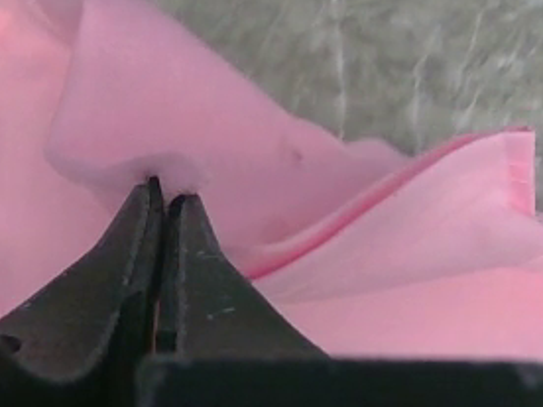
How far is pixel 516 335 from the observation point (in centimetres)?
31.5

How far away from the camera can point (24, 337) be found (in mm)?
78

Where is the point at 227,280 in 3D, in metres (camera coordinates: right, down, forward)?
(-0.006, 0.009, 0.099)

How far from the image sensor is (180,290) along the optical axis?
95mm

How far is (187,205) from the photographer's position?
13.3 cm

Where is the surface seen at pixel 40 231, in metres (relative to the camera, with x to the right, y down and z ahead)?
(-0.075, 0.009, 0.247)

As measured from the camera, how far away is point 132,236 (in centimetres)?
11.4

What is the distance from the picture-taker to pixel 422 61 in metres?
0.312

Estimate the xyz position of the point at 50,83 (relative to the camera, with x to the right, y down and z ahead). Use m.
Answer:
(-0.073, -0.039, 0.246)

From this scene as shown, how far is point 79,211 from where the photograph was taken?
0.245 meters

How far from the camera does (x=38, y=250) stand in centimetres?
24.8

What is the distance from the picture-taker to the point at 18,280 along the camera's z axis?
250mm
